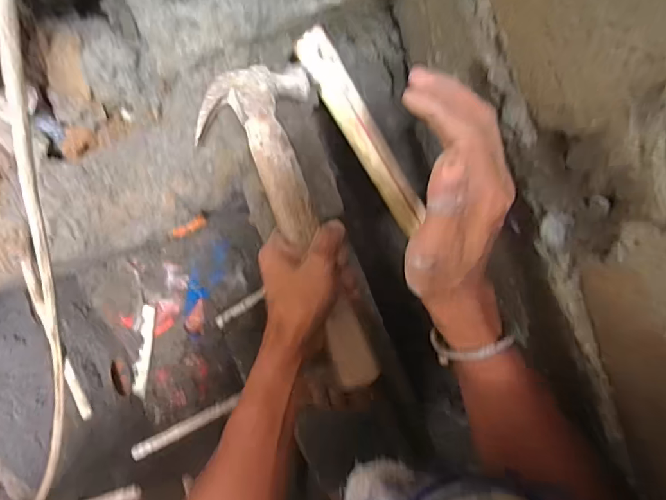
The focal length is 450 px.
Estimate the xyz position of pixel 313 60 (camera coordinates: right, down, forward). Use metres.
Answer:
(-0.023, -0.181, 0.439)

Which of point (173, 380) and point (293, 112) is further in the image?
point (173, 380)

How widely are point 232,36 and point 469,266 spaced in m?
0.299

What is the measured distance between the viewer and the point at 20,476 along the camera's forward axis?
1.716ft

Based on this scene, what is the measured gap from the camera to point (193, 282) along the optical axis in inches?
33.67

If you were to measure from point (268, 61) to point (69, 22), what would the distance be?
0.220 metres

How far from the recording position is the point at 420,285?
30.6cm

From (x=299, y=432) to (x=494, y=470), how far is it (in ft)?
0.717

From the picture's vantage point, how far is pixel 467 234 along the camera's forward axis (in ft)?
0.920

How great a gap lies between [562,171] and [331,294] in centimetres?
18.4

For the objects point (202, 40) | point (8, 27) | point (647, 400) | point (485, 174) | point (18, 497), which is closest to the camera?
point (8, 27)

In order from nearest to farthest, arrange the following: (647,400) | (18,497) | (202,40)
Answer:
(647,400), (202,40), (18,497)

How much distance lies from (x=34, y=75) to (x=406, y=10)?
0.396 meters

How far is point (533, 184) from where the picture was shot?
33.4cm

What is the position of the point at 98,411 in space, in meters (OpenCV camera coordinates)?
(-0.401, 0.275, 0.715)

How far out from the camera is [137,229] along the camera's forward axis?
46.4 centimetres

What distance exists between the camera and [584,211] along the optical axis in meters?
0.327

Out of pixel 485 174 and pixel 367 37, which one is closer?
pixel 485 174

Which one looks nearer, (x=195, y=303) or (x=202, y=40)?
(x=202, y=40)

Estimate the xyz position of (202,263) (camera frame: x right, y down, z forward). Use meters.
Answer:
(-0.258, 0.027, 0.852)

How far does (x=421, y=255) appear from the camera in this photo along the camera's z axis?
11.18 inches

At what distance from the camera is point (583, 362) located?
35.7 cm

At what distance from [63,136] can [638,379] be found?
55.6 cm
